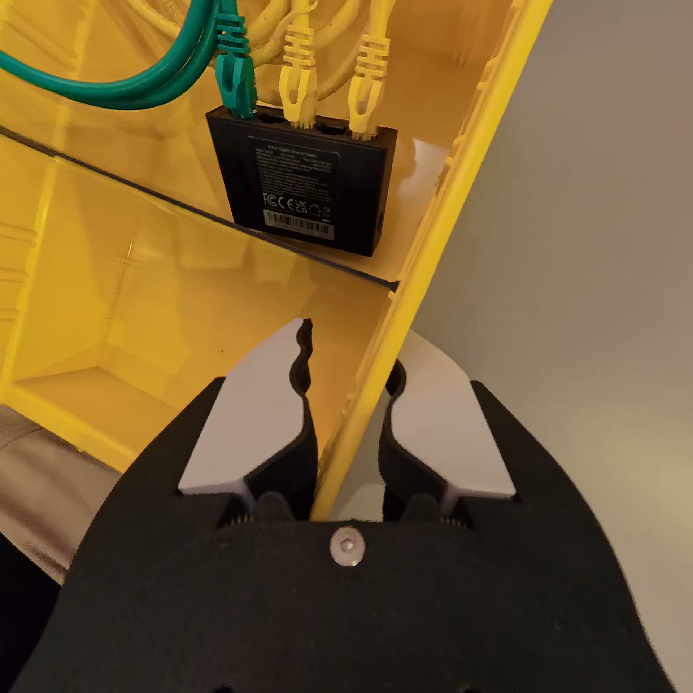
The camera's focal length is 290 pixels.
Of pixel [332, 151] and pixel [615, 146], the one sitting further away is pixel [615, 146].
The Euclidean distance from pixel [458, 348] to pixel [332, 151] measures 4.7 inches.
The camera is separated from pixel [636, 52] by 5.7 inches.
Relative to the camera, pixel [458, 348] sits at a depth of 6.7 inches.
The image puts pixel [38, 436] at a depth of 10.6 inches.
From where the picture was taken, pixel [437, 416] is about 3.1 inches away.
